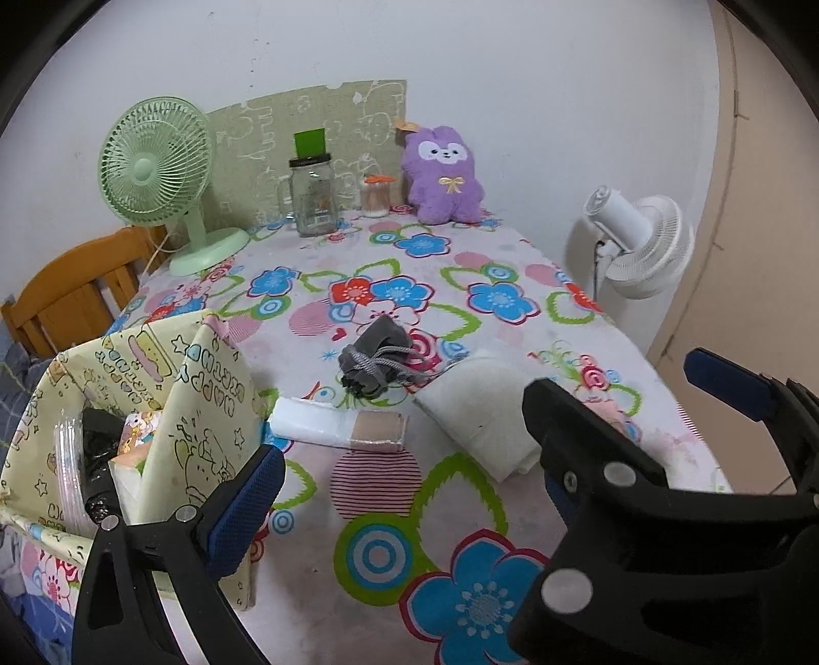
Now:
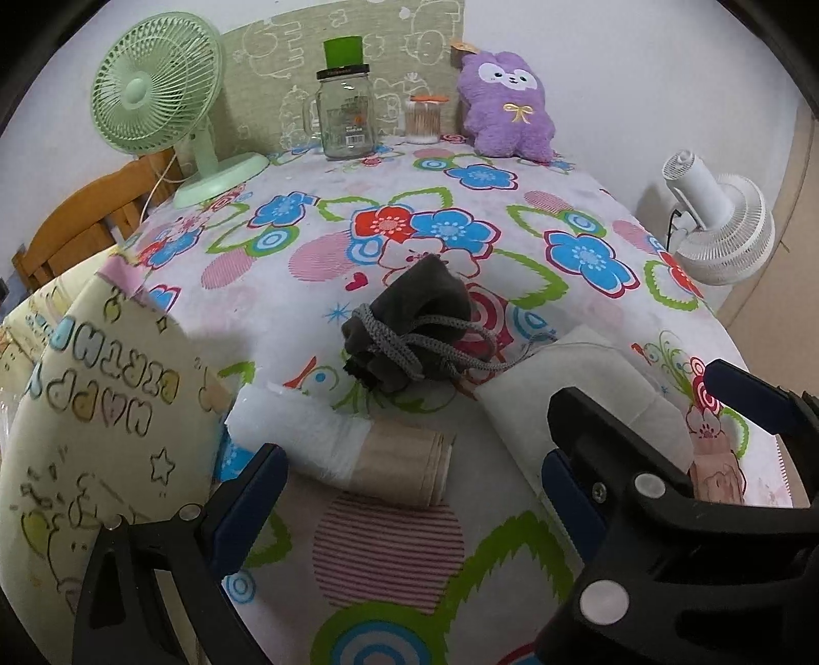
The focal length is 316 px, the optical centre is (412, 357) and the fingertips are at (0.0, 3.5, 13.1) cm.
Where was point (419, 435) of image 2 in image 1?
[386, 415]
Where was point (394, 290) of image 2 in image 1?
[365, 336]
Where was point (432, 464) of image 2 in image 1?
[395, 429]
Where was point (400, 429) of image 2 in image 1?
[375, 413]
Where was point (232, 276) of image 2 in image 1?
[245, 334]
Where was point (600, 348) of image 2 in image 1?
[492, 355]
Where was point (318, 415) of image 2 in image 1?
[325, 412]
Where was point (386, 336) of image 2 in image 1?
[364, 359]
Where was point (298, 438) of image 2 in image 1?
[315, 425]
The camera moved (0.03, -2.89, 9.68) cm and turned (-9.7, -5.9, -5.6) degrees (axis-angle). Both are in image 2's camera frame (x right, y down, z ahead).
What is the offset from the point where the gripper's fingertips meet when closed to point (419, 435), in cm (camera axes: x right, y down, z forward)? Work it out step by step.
In image 1: (386, 415)
Lens distortion: small
Without the rotation = (386, 415) rotated by (9.7, 5.9, 5.6) degrees = (416, 360)
Disparity in y = 360 − 435 = -75 px
Pixels from centre = 360 − 357 = 3 px
Depth = (focal length × move down − pixels from centre × move ahead) / disparity = (316 × (-2.89) − 3 × 9.68) / (-75) = (-913.24 − 29.04) / (-75) = -942.28 / (-75) = 12.6 cm
Right of the camera = (x − centre x) × depth / focal length = (419 − 412) × 12.6 / 316 = 0.3 cm
Down from the camera = (y − centre y) × depth / focal length = (435 − 357) × 12.6 / 316 = 3.1 cm
From the fingertips = (right, down, depth) − fingertips = (0.3, 3.1, 12.6) − (0.0, 3.5, 13.1) = (0.3, -0.4, -0.5) cm
Is that point where the fingertips would close? yes
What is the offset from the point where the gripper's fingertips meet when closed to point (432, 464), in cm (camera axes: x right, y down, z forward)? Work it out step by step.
In image 1: (395, 429)
Lens distortion: small
Without the rotation = (395, 429) rotated by (9.7, 5.9, 5.6) degrees = (423, 374)
Disparity in y = 374 − 464 = -90 px
Pixels from centre = 374 − 357 = 17 px
Depth = (focal length × move down − pixels from centre × move ahead) / disparity = (316 × (-2.89) − 17 × 9.68) / (-90) = (-913.24 − 164.56) / (-90) = -1077.8 / (-90) = 12.0 cm
Right of the camera ≈ 0.8 cm
Down from the camera ≈ 4.3 cm
From the fingertips = (right, down, depth) − fingertips = (0.8, 4.3, 12.0) − (0.0, 3.5, 13.1) = (0.8, 0.8, -1.1) cm
Is that point where the fingertips would close? yes
